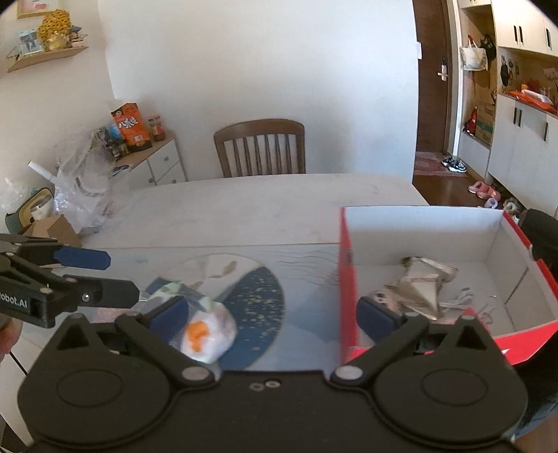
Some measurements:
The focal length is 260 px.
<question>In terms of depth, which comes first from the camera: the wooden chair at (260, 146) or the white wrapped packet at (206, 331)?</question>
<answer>The white wrapped packet</answer>
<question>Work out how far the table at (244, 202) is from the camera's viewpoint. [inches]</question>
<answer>About 23.7 inches</answer>
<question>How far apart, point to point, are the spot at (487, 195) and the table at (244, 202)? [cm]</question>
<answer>About 230.7 centimeters</answer>
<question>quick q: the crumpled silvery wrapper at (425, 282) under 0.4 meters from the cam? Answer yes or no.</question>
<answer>Yes</answer>
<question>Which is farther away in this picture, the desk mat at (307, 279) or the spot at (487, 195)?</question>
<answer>The spot at (487, 195)</answer>
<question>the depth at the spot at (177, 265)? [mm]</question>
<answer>About 454 millimeters</answer>
